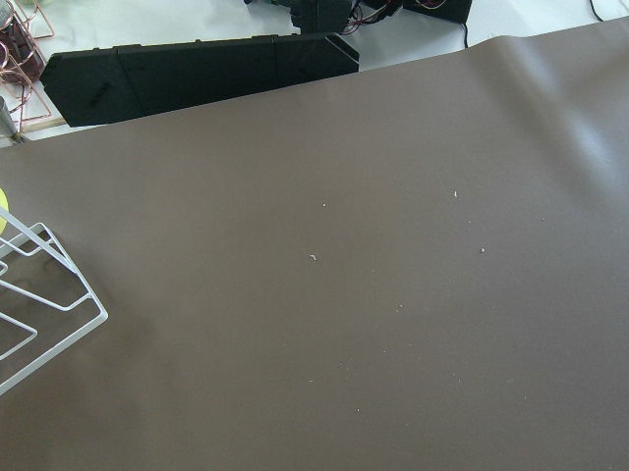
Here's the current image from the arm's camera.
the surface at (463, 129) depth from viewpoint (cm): 55.0
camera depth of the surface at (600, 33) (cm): 62.5
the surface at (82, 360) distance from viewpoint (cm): 42.8
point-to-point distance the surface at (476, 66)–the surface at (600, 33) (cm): 19.6
